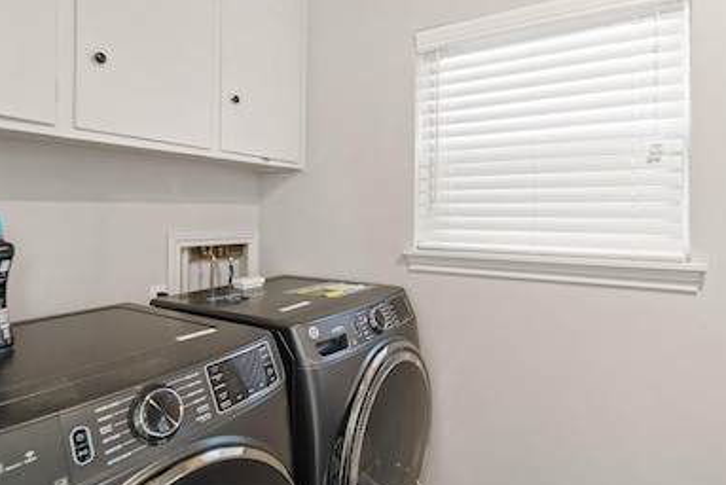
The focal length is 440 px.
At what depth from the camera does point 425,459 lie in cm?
181

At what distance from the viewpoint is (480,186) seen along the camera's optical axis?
1.65 meters

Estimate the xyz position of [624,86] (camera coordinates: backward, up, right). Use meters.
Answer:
(-1.36, 0.50, 0.83)

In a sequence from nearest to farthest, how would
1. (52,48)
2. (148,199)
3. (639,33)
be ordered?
1. (52,48)
2. (639,33)
3. (148,199)

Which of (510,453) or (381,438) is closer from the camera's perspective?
(381,438)

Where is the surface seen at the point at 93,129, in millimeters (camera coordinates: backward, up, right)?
(-1165, 314, -736)

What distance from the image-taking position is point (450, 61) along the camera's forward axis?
1663 millimetres

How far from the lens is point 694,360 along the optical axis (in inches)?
52.6

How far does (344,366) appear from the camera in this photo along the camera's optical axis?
121 cm

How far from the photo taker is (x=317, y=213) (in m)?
1.98

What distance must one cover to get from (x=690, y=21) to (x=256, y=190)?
178cm

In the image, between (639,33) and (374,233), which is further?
(374,233)

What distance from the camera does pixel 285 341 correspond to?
1.14 m

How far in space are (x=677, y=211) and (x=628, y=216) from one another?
0.42 ft

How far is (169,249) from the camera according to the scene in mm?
1713

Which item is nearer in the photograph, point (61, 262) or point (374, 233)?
point (61, 262)

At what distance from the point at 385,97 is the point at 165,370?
1334 millimetres

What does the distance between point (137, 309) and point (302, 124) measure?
1038 millimetres

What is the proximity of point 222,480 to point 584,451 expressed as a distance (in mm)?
1219

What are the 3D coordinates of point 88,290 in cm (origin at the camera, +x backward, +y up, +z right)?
(-146, -15, -91)

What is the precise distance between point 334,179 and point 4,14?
121 centimetres

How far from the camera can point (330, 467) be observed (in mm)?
1154

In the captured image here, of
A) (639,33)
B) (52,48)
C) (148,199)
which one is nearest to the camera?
(52,48)
